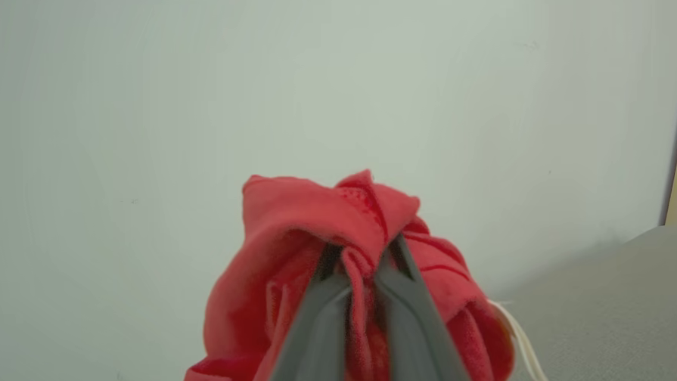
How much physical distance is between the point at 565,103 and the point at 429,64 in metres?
0.45

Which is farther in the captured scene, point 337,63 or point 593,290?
point 593,290

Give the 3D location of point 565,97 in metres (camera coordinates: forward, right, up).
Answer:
(0.871, 0.556, 0.228)

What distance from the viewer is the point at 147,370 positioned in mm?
500

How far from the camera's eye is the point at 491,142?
2.531ft

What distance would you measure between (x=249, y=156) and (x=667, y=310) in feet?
2.49

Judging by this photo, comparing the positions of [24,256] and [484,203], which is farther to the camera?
[484,203]

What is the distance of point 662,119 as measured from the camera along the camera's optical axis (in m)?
1.17

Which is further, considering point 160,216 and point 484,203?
point 484,203

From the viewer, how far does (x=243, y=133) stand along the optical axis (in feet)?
1.70

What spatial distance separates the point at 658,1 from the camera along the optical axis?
1.01 m

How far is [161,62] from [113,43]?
0.174ft

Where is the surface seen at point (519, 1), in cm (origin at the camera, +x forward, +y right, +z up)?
(74.3, 37.5, 39.4)

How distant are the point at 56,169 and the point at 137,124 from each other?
9.9cm

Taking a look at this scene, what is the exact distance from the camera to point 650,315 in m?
0.59

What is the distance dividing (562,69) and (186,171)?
855 mm

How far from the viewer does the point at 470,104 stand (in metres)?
0.72

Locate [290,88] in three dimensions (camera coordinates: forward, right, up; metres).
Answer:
(0.542, -0.069, 0.149)

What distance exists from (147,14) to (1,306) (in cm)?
37.2

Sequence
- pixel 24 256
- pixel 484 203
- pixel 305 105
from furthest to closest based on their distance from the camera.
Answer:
pixel 484 203
pixel 305 105
pixel 24 256

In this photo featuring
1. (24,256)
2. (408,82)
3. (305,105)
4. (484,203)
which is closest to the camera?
(24,256)

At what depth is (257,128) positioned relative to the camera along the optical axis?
52.7 cm

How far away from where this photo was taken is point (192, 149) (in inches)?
19.24
